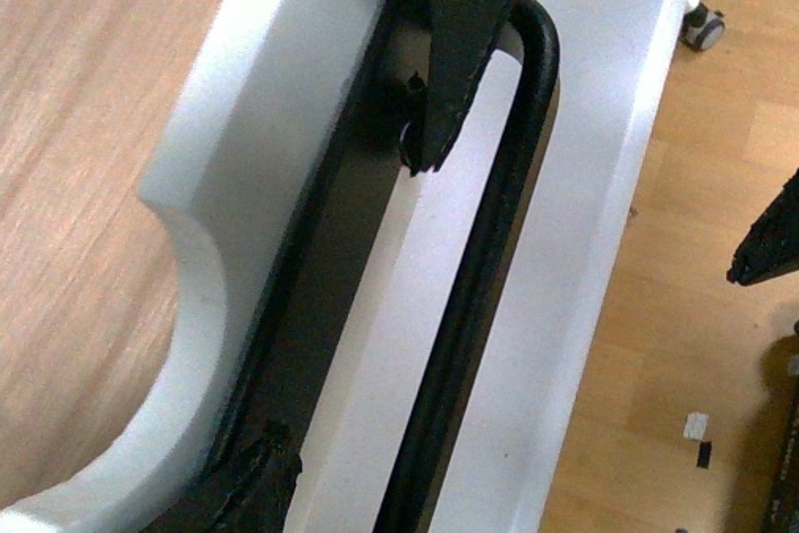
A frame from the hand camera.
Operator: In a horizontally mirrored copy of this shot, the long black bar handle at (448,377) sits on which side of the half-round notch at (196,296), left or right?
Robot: left
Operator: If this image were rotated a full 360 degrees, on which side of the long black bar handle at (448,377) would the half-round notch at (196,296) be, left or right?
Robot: left
